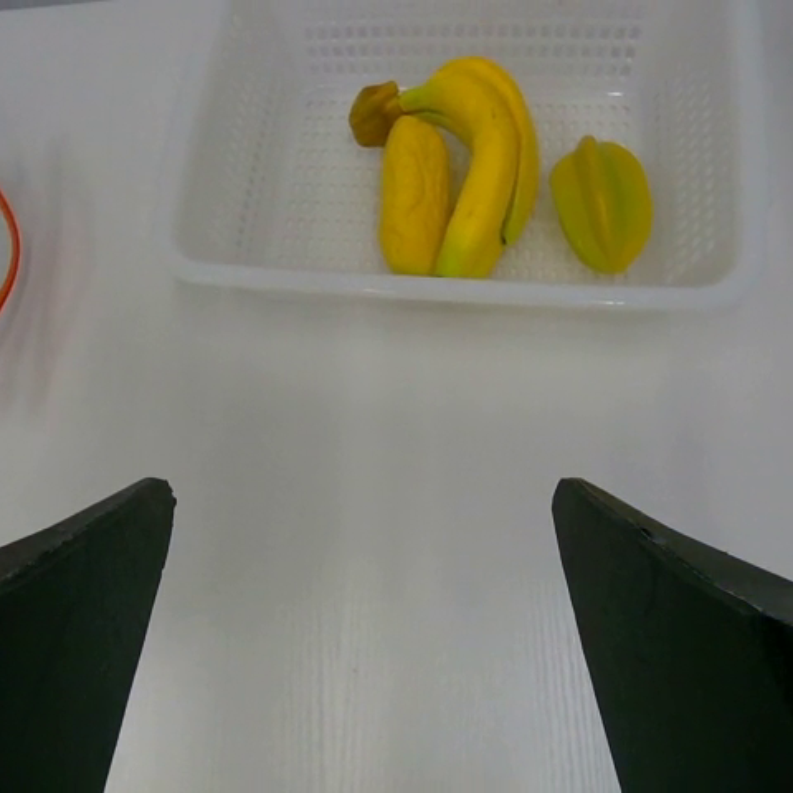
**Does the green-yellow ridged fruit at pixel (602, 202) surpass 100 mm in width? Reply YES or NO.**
NO

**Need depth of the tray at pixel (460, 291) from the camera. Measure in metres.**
0.348 m

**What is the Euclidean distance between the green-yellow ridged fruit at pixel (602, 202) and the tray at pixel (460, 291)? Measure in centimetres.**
13.3 cm

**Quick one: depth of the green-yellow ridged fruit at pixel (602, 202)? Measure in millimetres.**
408 mm

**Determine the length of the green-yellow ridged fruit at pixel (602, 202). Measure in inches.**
3.8 in

